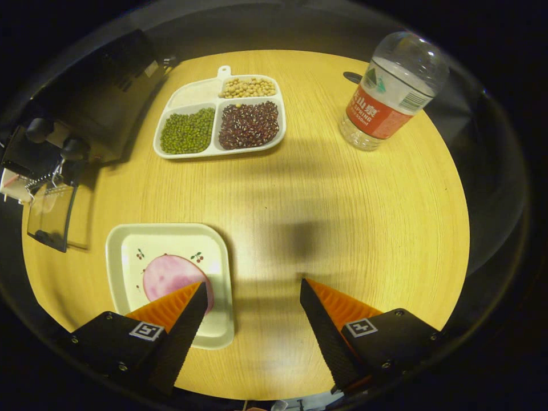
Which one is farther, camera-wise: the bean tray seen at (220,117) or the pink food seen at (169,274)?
bean tray
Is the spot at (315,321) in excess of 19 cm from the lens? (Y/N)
N.
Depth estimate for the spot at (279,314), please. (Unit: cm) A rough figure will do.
15
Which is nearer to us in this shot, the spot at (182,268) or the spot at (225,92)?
spot at (182,268)
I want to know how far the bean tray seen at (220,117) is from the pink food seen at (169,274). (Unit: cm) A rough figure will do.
20
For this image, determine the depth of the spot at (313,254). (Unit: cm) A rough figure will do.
16
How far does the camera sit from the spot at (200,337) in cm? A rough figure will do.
13
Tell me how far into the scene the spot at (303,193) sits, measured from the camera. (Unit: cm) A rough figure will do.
18
